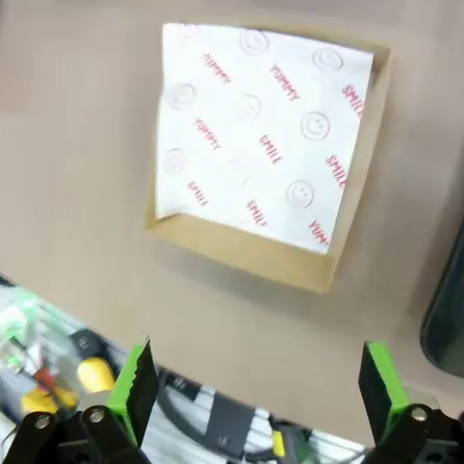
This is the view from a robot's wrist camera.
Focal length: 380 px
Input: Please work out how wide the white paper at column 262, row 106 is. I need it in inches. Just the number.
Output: 4.8
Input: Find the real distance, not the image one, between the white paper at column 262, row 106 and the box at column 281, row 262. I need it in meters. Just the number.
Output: 0.100
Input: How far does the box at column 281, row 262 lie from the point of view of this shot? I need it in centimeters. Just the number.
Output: 23.8
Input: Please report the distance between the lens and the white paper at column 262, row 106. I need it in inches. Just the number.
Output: 8.9
